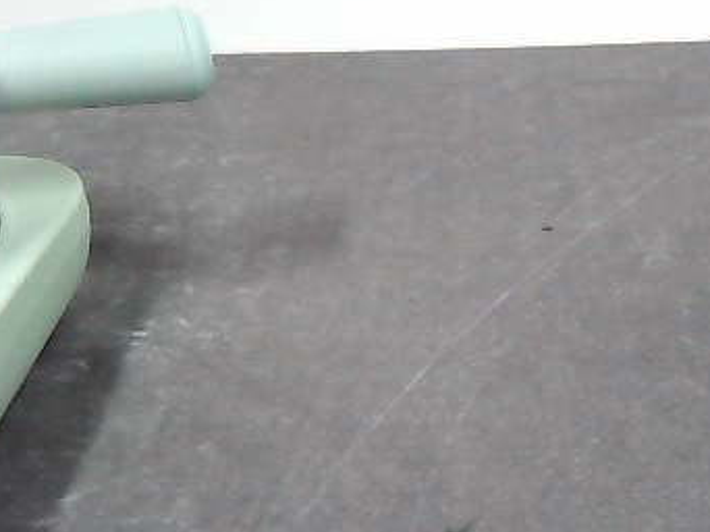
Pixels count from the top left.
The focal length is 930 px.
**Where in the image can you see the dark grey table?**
(679, 306)

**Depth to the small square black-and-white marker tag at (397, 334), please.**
I can't find the small square black-and-white marker tag in this picture.

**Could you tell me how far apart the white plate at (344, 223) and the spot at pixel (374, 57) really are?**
I don't see the white plate anywhere in the frame.

